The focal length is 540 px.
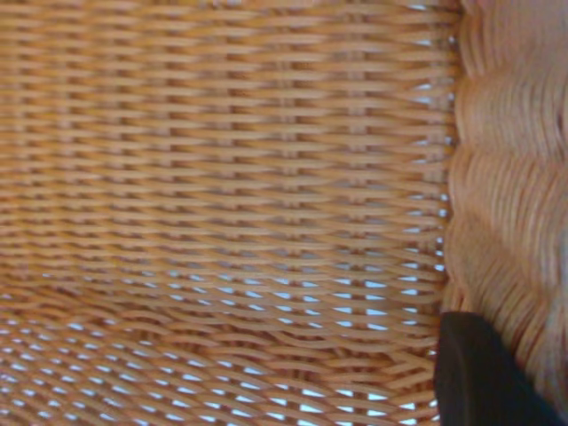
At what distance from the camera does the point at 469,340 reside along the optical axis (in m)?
0.11

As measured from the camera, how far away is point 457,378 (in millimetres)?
97

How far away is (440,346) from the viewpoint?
11.1cm

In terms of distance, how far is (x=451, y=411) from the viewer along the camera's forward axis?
3.50 inches

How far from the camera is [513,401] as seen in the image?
0.294ft

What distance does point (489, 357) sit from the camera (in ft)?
0.34

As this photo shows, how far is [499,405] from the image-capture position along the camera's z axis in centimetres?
8.8

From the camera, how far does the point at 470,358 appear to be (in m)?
0.10

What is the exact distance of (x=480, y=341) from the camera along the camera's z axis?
10.8 centimetres
